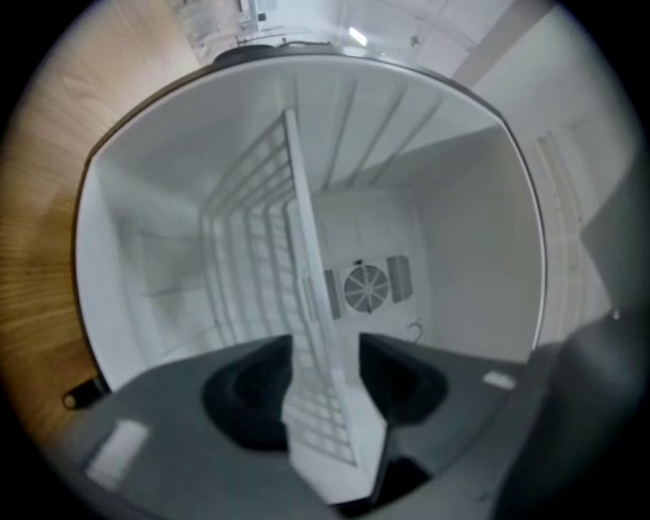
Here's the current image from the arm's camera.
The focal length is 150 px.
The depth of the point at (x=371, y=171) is 19 cm.
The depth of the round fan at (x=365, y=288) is 25 cm.
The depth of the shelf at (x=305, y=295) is 24 cm.
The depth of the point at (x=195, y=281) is 17 cm.
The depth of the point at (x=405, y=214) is 27 cm.
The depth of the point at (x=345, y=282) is 25 cm.
